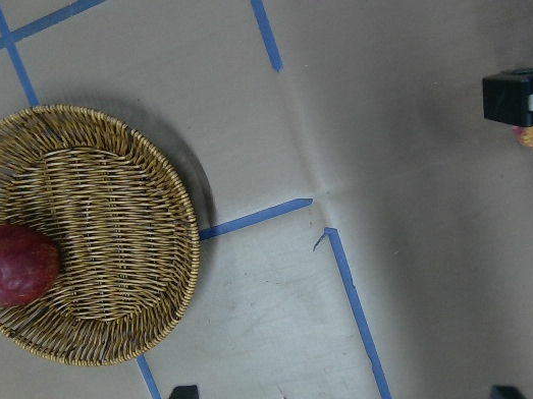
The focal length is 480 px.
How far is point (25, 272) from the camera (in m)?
0.431
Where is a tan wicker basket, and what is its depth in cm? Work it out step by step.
Location: (62, 170)
Edge pixels: (83, 108), (83, 364)
Size in the image = 364 - 108 = 256 px
Physical size ≈ 24.9 cm
Depth = focal length × physical size / size in the image = 480 × 24.9 / 256 = 46.7 cm
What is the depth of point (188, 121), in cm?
44.8
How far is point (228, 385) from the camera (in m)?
0.506
